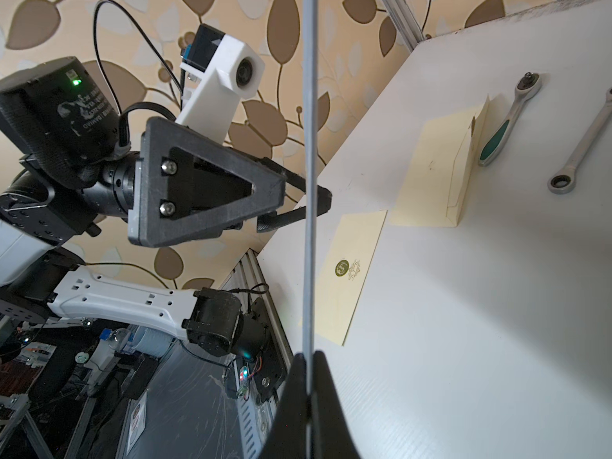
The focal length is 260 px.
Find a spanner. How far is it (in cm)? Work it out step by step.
Location: (529, 85)
Endpoints: (479, 165), (536, 73)
Size in pixels = √((536 - 479)² + (165 - 73)²) = 108 px
Actual size ≈ 14.8 cm
Depth = focal length · actual size / size in pixels = 260 · 14.8 / 108 = 35.6 cm
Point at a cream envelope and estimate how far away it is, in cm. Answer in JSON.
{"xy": [435, 185], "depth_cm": 40.9}
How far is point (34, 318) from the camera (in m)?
0.371
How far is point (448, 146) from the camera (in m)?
0.430
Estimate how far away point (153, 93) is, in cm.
57.3
